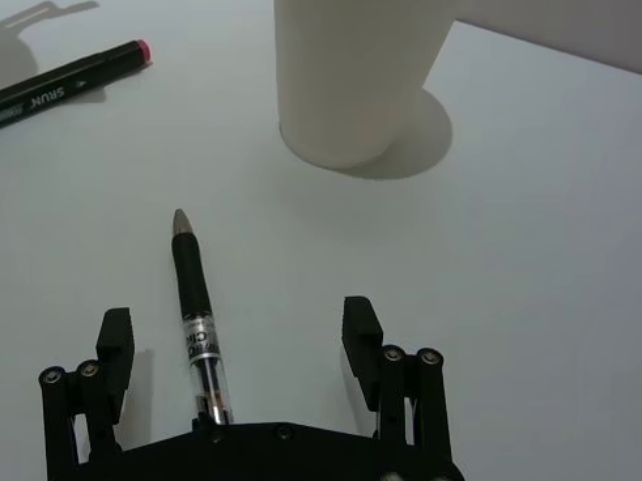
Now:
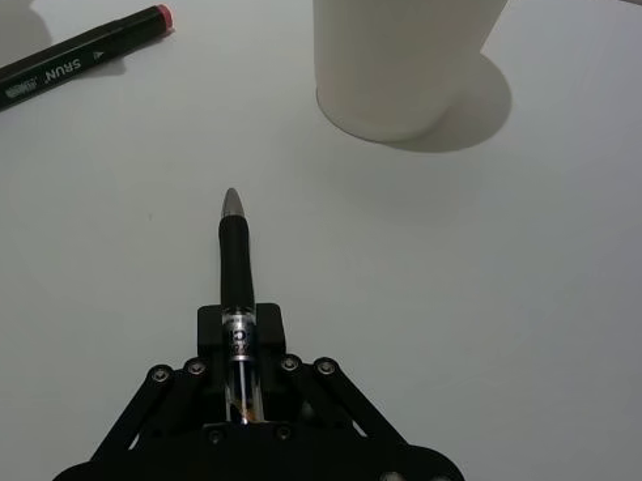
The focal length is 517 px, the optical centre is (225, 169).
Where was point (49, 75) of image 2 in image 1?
[34, 101]
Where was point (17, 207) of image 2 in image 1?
[3, 222]
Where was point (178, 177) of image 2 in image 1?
[152, 197]
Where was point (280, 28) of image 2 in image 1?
[249, 63]
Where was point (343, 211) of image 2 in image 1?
[299, 229]
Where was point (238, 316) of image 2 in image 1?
[199, 320]
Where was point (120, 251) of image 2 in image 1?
[98, 263]
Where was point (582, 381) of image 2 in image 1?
[499, 378]
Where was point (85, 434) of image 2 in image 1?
hidden
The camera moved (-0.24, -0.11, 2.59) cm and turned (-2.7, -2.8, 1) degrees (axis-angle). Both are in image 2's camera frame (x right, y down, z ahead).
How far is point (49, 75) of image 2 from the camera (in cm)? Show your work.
In image 1: (34, 101)
Lens distortion: small
With the camera's turn undone = (34, 101) rotated by (2.7, 2.8, -1) degrees = (60, 80)
Shift in x = 60 - 49 = 11 px
Pixels from centre = 60 - 225 = -165 px
Depth = (focal length * move right - pixels from centre * move ahead) / shift = (517 * (-0.24) - (-165) * 2.59) / 11 = (-124.08 - (-427.35)) / 11 = 303.27 / 11 = 27.6 cm
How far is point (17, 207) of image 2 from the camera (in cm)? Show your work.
In image 1: (3, 222)
Lens distortion: small
With the camera's turn undone = (3, 222) rotated by (2.7, 2.8, -1) degrees = (34, 200)
Shift in x = 34 - 17 = 17 px
Pixels from centre = 34 - 225 = -191 px
Depth = (focal length * move right - pixels from centre * move ahead) / shift = (517 * (-0.24) - (-191) * 2.59) / 17 = (-124.08 - (-494.69)) / 17 = 370.61 / 17 = 21.8 cm
